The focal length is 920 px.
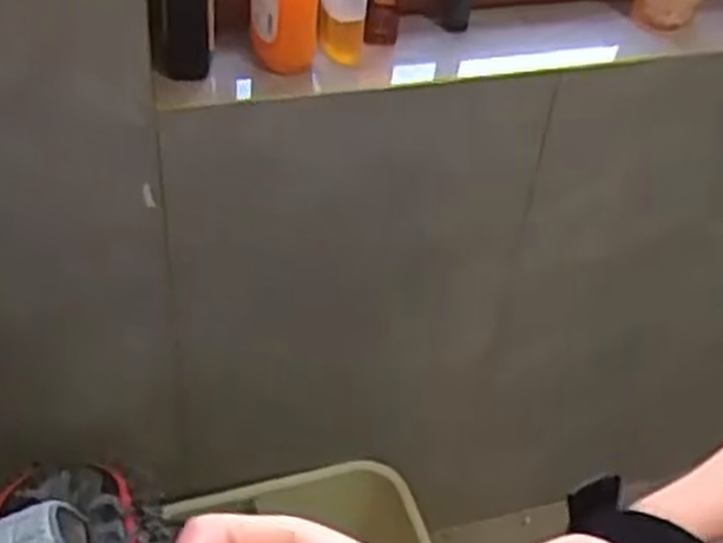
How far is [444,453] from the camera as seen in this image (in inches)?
60.15

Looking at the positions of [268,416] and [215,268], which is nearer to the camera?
[215,268]

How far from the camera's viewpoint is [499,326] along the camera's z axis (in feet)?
4.61

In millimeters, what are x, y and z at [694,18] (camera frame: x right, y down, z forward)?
(405, -308, 1113)

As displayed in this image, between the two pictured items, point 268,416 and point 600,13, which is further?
point 268,416

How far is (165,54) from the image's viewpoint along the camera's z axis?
89.7 cm

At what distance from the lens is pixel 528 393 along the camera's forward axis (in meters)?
1.48

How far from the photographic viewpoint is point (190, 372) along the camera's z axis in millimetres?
1334

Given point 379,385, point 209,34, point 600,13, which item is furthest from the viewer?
point 379,385

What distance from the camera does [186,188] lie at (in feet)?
3.64

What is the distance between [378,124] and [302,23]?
0.607 ft

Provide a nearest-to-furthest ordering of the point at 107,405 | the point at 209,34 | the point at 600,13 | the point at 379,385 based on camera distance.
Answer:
the point at 209,34 < the point at 600,13 < the point at 107,405 < the point at 379,385

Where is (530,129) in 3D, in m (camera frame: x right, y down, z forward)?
(0.205, -0.173, 1.115)

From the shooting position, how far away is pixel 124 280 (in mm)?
1175

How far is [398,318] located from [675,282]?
1.367ft

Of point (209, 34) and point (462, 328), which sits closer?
point (209, 34)

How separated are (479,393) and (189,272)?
20.69 inches

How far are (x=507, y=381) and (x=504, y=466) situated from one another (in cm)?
17.5

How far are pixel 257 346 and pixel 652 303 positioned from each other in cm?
60.0

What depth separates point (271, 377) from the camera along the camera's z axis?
54.76 inches

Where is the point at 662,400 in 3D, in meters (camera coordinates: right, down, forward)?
(0.490, 0.210, 1.507)

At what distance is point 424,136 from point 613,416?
2.188 feet

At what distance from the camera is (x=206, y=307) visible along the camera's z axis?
1.27 m
